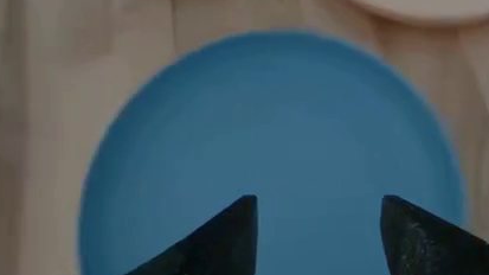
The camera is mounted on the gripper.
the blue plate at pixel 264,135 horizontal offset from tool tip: 2.7 cm left
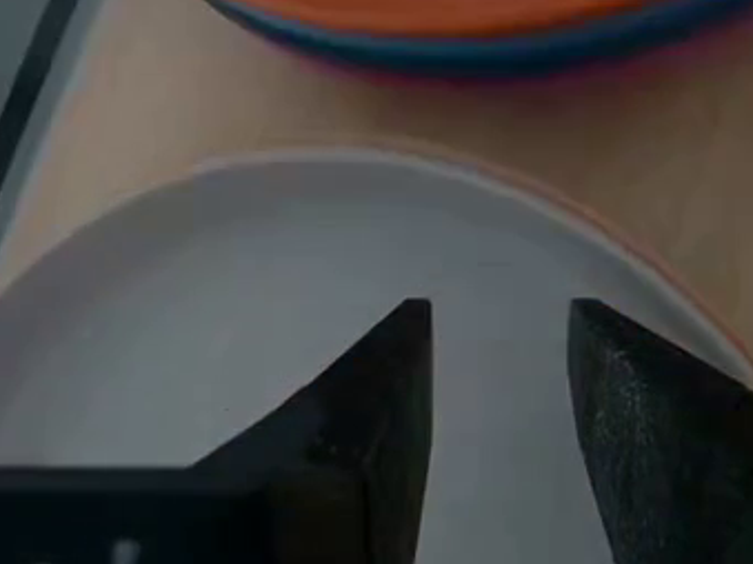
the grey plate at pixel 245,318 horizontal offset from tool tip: 6.0 cm left
